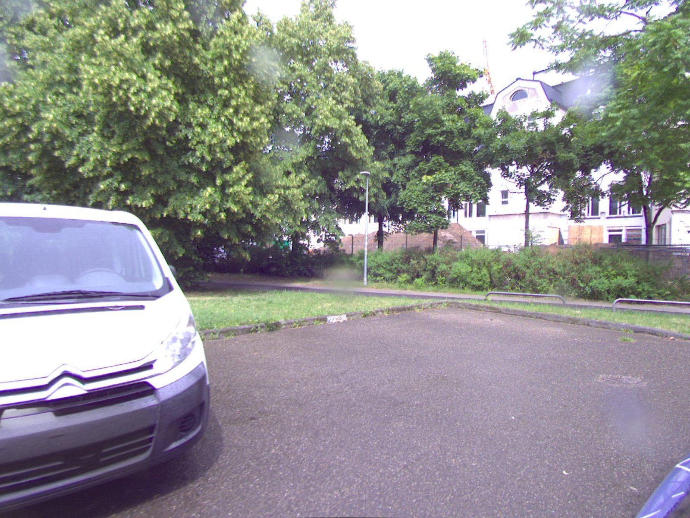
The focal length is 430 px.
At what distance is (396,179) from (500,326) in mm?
12149

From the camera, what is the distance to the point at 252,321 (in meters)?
7.93

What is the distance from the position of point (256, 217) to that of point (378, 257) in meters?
7.61

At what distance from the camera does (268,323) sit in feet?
26.3

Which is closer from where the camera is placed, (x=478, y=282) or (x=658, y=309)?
(x=658, y=309)

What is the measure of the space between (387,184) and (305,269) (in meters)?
5.73

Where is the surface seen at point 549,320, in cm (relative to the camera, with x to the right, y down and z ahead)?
(443, 129, 929)

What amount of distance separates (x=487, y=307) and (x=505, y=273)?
5798mm

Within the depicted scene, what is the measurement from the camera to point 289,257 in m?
21.2

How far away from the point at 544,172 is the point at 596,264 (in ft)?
13.0

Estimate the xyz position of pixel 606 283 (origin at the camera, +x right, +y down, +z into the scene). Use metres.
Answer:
(8.44, 0.77, 13.82)

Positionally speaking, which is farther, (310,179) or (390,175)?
(390,175)

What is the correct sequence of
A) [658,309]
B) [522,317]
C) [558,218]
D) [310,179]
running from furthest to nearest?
[558,218] → [310,179] → [658,309] → [522,317]

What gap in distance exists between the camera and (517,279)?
50.6 feet

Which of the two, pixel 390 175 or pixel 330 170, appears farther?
pixel 330 170

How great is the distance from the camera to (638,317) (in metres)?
8.92

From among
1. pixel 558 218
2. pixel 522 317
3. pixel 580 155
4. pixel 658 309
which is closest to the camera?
pixel 522 317

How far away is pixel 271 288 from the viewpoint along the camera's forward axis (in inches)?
629

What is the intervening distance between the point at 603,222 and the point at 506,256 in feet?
117

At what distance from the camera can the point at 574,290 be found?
47.8 feet

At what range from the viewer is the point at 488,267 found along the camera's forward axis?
16.2 meters

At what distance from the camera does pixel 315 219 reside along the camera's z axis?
1896 cm

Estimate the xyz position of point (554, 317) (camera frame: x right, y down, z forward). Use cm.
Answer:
(460, 122, 938)
